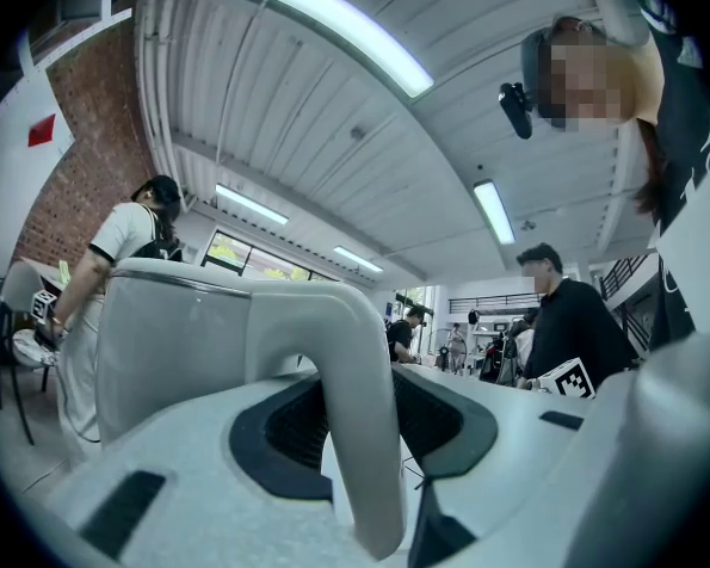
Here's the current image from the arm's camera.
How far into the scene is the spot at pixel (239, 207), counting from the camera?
307.5 centimetres or so.
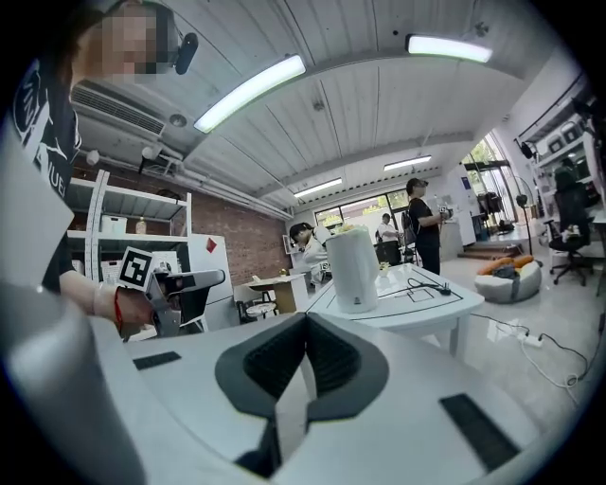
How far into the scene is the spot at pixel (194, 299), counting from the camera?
23.0 centimetres or so.
